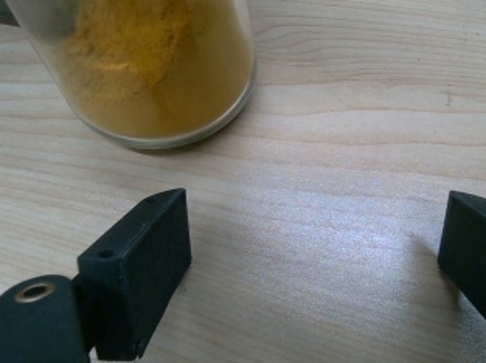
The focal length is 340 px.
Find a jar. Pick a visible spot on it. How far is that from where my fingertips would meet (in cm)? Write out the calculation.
Where the fingertips would meet: pixel (312, 205), depth ≈ 11.2 cm
Jar: pixel (149, 61), depth ≈ 12.1 cm
Ahead = object depth − fingertip depth = 12.1 − 11.2 = 0.9 cm
Right of the fingertips ≈ -5.8 cm
Down from the fingertips ≈ -5.1 cm
Total distance = √(ahead² + right² + down²) = √(0.9² + (-5.8)² + (-5.1)²) = 7.8 cm
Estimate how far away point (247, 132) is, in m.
0.162
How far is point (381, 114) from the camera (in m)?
0.163
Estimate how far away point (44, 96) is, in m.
0.178
